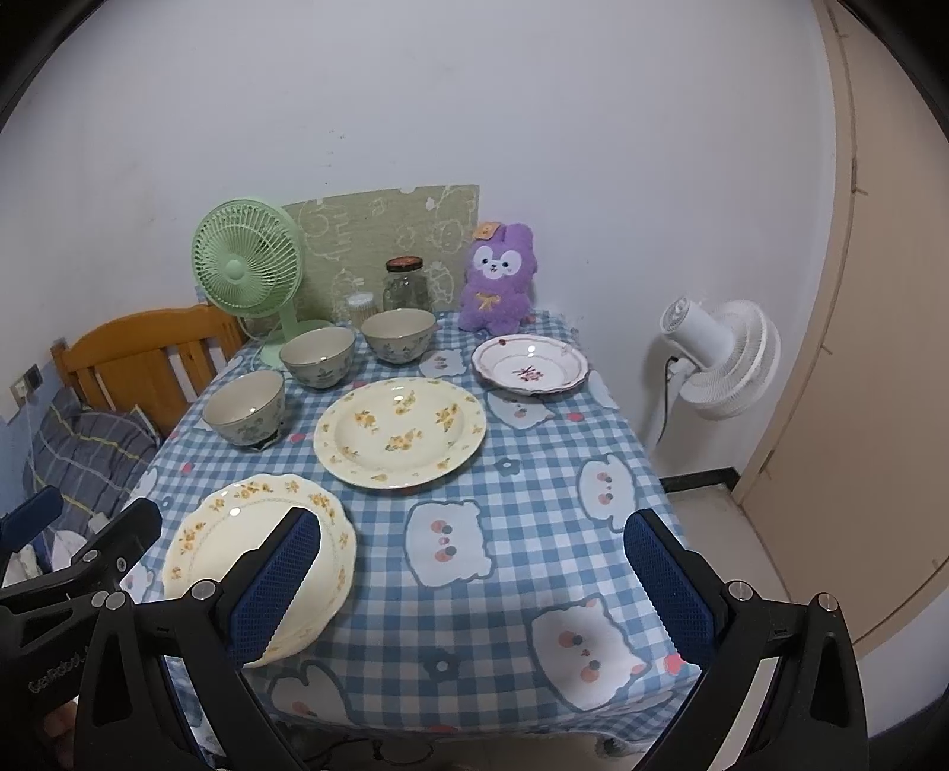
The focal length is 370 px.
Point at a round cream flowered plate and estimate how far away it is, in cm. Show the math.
Position in the image: (400, 432)
Edges: (315, 448), (484, 417)
Size in pixels = sqrt((484 - 315)^2 + (448 - 417)^2) = 172 px
Physical size ≈ 20.5 cm
Distance = focal length * physical size / size in pixels = 370 * 20.5 / 172 = 44.1 cm
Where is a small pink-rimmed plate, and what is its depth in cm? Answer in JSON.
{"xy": [528, 365], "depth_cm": 58.9}
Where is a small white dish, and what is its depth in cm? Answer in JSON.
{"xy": [261, 413], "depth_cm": 39.1}
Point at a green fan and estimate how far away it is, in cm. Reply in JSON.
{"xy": [245, 247], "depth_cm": 44.8}
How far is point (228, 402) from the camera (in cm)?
43.9
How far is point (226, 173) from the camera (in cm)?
53.2
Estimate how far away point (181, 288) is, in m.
0.665
